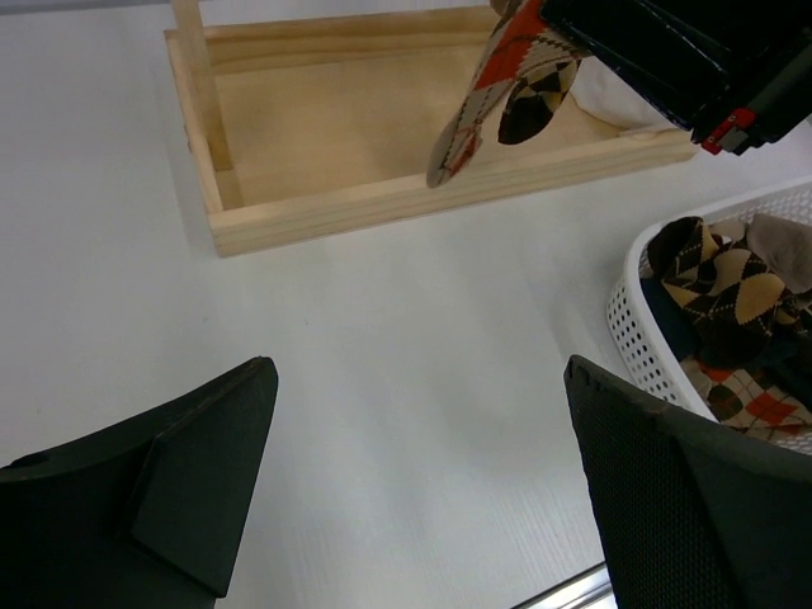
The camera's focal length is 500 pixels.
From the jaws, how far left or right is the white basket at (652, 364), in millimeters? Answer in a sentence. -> The lateral move that lines the hand up with the white basket at (652, 364) is 202 mm to the right.
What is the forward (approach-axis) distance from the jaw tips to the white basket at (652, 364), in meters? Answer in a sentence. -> In the pointing direction, the distance still to close between the jaws and the white basket at (652, 364) is 0.152 m.
